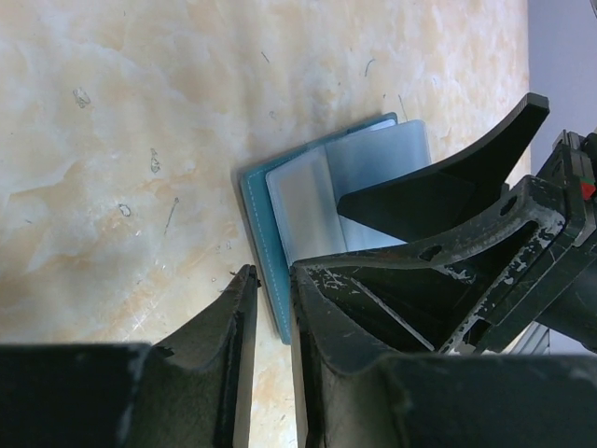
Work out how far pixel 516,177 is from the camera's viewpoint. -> The range from the camera to pixel 516,177 is 56.6 centimetres.
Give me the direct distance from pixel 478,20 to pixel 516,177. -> The distance of pixel 478,20 from pixel 516,177 is about 22.2 centimetres.
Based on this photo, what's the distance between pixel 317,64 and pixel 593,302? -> From pixel 317,64 to pixel 593,302 it is 19.0 centimetres.
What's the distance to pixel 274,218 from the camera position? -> The camera is separated from pixel 274,218 by 22.2 centimetres.
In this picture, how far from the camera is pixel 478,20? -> In camera coordinates, pixel 478,20 has a depth of 44.8 centimetres.
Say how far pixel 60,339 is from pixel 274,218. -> The Euclidean distance from pixel 60,339 to pixel 274,218 measures 11.7 centimetres.
